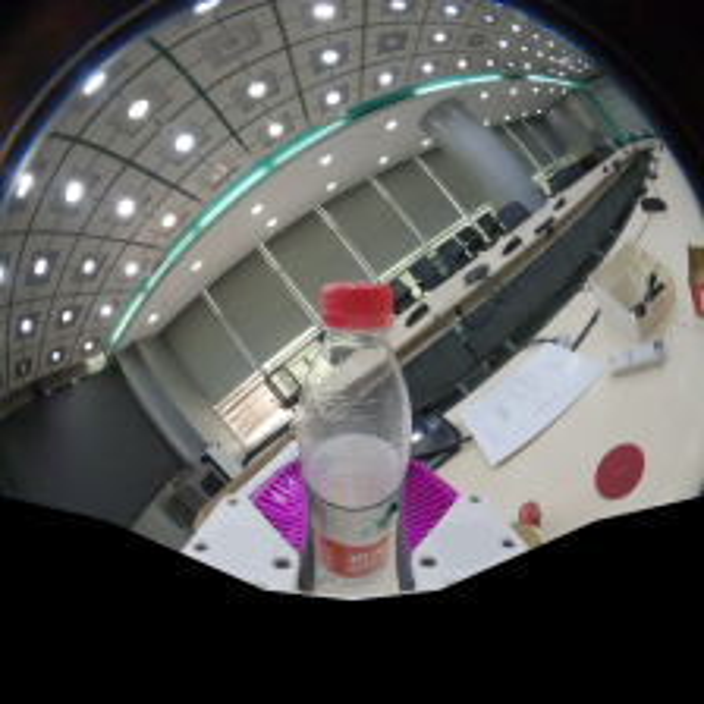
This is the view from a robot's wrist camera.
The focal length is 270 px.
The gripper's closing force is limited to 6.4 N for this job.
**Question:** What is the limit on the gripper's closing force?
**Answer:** 6.4 N

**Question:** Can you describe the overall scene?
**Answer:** A wide fisheye view shows a large meeting room with long tables, dark chairs and a ceiling dotted with many lights. In the foreground, a plastic bottle stands between the white and purple parts of a gripper.

**Question:** Along the viewing direction, how far away is the white table located at (551, 454)?
**Answer:** 0.3 m.

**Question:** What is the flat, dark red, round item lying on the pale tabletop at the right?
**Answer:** It is a flat red disc that looks like a coaster.

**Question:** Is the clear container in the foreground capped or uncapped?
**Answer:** It is capped, with its lid in place.

**Question:** From the camera's point of view, which is nearer: point (187, 281) or point (183, 259)?
**Answer:** Point (183, 259).

